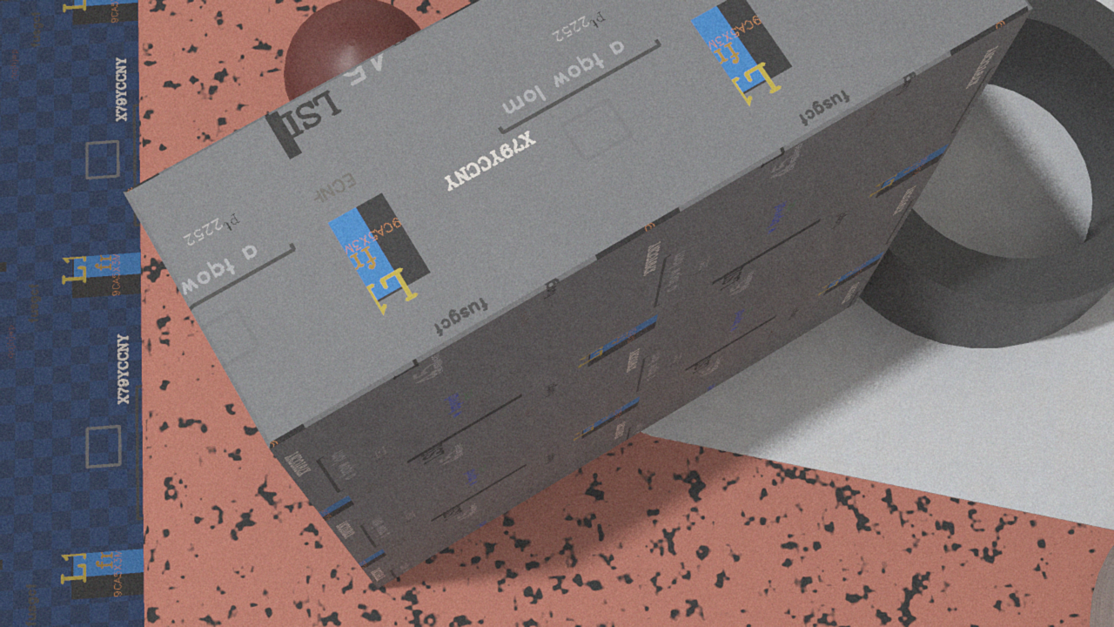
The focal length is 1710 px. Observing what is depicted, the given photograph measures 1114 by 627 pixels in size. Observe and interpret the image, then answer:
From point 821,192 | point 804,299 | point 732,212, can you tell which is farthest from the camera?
point 804,299

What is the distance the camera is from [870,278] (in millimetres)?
517

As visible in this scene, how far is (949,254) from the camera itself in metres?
0.489

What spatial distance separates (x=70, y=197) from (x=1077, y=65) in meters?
1.186

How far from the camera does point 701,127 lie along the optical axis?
1.078ft

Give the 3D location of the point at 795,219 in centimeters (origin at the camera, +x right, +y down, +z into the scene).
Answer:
(5.3, -2.1, 38.4)

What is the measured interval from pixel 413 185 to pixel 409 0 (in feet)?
0.829

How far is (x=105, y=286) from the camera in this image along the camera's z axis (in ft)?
4.991

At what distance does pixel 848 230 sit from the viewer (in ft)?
1.404

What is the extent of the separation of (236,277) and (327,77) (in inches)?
7.85

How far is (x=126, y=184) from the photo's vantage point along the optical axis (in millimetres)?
1548

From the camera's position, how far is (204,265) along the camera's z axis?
32.1 centimetres

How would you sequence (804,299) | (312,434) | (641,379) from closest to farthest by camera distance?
1. (312,434)
2. (641,379)
3. (804,299)

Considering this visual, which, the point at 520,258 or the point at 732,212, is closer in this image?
the point at 520,258

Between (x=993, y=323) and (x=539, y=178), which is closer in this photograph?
(x=539, y=178)

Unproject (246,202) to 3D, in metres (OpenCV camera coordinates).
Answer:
(-0.059, -0.021, 0.324)

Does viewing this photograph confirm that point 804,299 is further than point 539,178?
Yes

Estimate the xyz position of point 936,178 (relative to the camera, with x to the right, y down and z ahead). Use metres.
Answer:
(0.121, -0.043, 0.547)

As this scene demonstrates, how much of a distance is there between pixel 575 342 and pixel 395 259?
6.3 cm

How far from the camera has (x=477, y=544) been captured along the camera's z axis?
51.4cm

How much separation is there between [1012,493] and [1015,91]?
0.433 ft

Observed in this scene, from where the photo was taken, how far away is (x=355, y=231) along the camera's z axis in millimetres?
323
